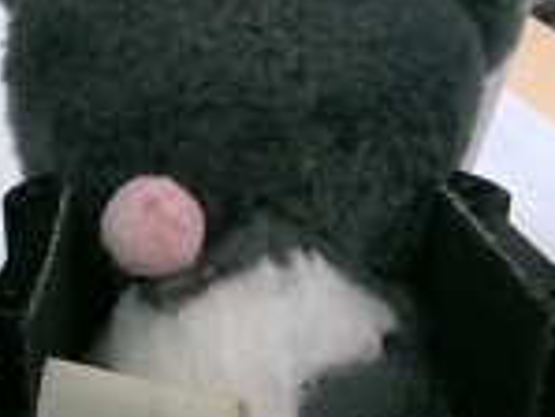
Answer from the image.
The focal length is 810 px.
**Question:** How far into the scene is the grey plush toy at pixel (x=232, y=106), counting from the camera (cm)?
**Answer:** About 7.2 cm.

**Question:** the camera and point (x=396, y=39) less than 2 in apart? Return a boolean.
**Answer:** false

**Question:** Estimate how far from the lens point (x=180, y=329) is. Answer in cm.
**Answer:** It's 7.5 cm away.

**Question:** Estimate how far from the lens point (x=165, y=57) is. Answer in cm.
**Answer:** Around 7.1 cm.

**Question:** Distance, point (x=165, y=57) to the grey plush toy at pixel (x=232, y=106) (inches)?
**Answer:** Around 0.3 in, point to point.

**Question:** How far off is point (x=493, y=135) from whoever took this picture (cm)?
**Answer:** It's about 42.1 cm away.

